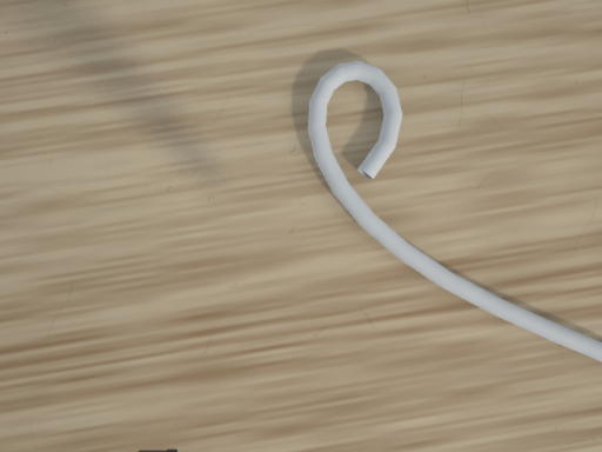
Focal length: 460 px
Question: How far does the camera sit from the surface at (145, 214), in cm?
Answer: 16.8 centimeters

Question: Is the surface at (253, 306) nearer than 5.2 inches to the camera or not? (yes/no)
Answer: No

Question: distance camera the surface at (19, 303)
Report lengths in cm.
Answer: 16.7 centimeters

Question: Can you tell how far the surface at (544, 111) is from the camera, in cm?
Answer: 17.2 centimeters

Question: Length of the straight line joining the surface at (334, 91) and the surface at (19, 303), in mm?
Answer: 138 millimeters

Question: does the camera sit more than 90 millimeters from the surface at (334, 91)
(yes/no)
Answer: Yes

